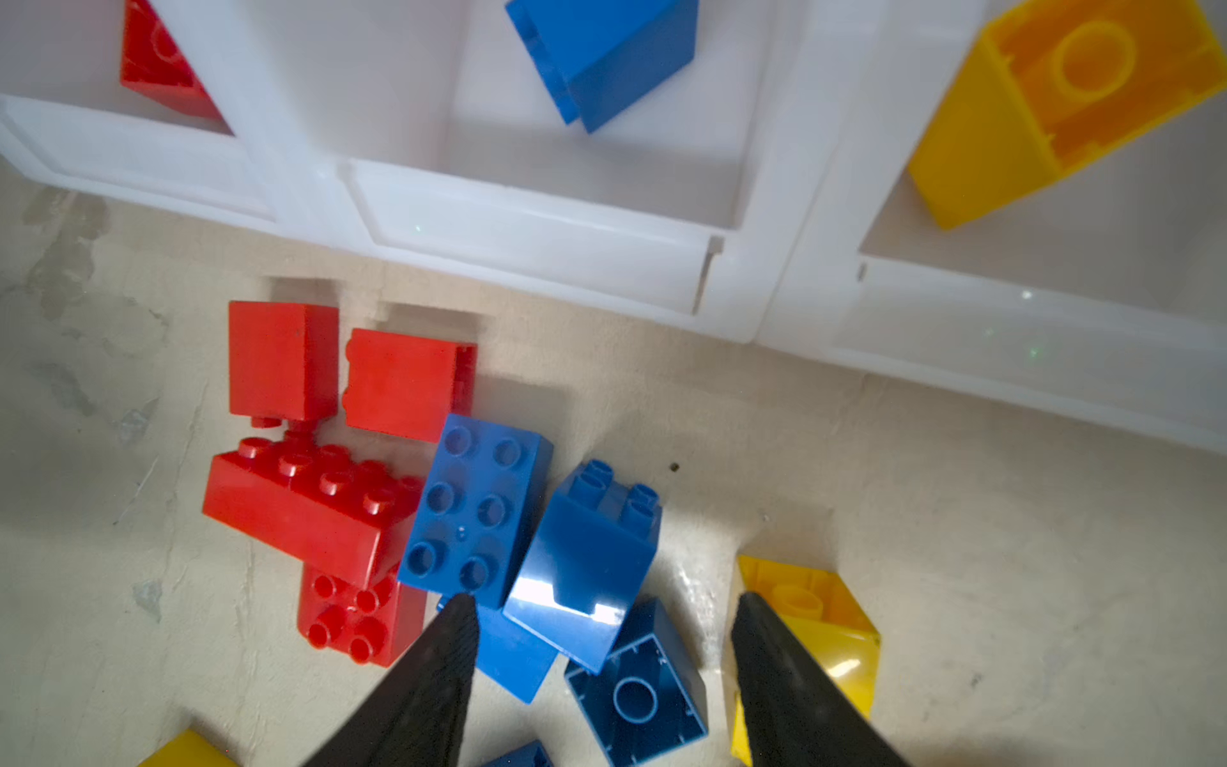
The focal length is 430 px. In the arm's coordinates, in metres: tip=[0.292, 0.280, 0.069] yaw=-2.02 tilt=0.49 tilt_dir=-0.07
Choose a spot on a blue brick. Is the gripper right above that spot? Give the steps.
Blue brick: pixel (590, 555)
Spot straight below the gripper: (618, 575)
Offset right in the picture ≈ -0.008 m
Offset up in the picture ≈ 0.005 m
Picture right, in the arm's axes = (cos(yaw), sin(yaw)) = (cos(-2.02), sin(-2.02)) = (-0.434, -0.901)
Picture up, in the arm's axes = (-sin(yaw), cos(yaw)) = (0.901, -0.434)
Move = offset right * picture right + offset up * picture up = -0.008 * (-0.434, -0.901) + 0.005 * (0.901, -0.434) = (0.008, 0.005) m
Goal = tip + move = (0.292, 0.280) + (0.008, 0.005) = (0.300, 0.285) m
Length of the move = sqrt(0.008^2 + 0.005^2) = 0.009 m
Lined up (within 0.02 m)? 0.009 < 0.02, so yes
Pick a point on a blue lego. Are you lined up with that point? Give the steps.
Blue lego: pixel (607, 49)
Spot straight below the gripper: (618, 575)
Offset right in the picture ≈ -0.001 m
Offset up in the picture ≈ 0.126 m
Picture right, in the arm's axes = (cos(yaw), sin(yaw)) = (cos(-2.02), sin(-2.02)) = (-0.434, -0.901)
Picture up, in the arm's axes = (-sin(yaw), cos(yaw)) = (0.901, -0.434)
Move = offset right * picture right + offset up * picture up = -0.001 * (-0.434, -0.901) + 0.126 * (0.901, -0.434) = (0.114, -0.054) m
Goal = tip + move = (0.292, 0.280) + (0.114, -0.054) = (0.406, 0.226) m
Length of the move = sqrt(0.114^2 + (-0.054)^2) = 0.126 m
Lined up (within 0.02 m)? 0.126 >= 0.02, so no
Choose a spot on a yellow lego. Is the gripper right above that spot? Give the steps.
Yellow lego: pixel (1080, 73)
Spot straight below the gripper: (618, 575)
Offset right in the picture ≈ 0.094 m
Offset up in the picture ≈ 0.106 m
Picture right, in the arm's axes = (cos(yaw), sin(yaw)) = (cos(-2.02), sin(-2.02)) = (-0.434, -0.901)
Picture up, in the arm's axes = (-sin(yaw), cos(yaw)) = (0.901, -0.434)
Move = offset right * picture right + offset up * picture up = 0.094 * (-0.434, -0.901) + 0.106 * (0.901, -0.434) = (0.055, -0.131) m
Goal = tip + move = (0.292, 0.280) + (0.055, -0.131) = (0.347, 0.149) m
Length of the move = sqrt(0.055^2 + (-0.131)^2) = 0.142 m
Lined up (within 0.02 m)? 0.142 >= 0.02, so no
